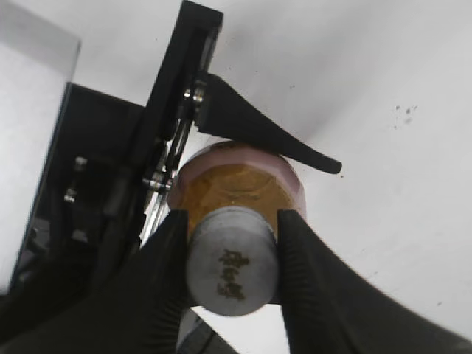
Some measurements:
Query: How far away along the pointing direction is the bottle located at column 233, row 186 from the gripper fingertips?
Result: For the fingertips to be even with the bottle located at column 233, row 186, the arm must advance 3.3 cm.
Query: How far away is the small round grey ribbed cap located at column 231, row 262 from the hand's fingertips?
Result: Measured at the fingertips, my distance to the small round grey ribbed cap located at column 231, row 262 is 1.4 cm.
